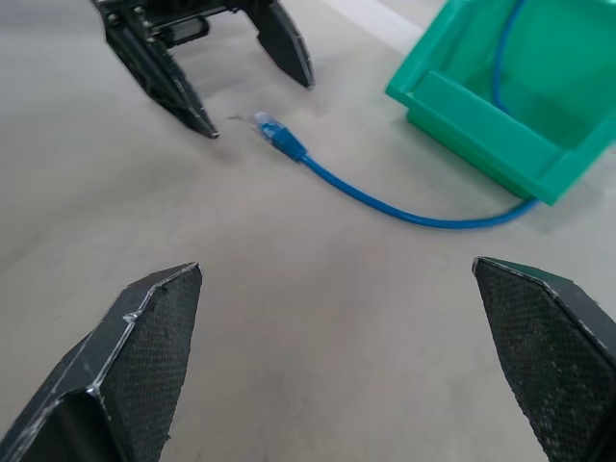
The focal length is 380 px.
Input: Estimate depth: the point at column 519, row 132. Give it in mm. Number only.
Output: 204
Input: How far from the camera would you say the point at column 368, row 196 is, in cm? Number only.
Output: 21.0
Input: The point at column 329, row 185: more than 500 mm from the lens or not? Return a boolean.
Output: False
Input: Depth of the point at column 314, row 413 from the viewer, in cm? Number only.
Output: 14.1
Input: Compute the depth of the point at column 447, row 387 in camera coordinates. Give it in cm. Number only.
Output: 15.1
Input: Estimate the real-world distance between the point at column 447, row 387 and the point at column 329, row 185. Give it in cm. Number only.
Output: 11.7
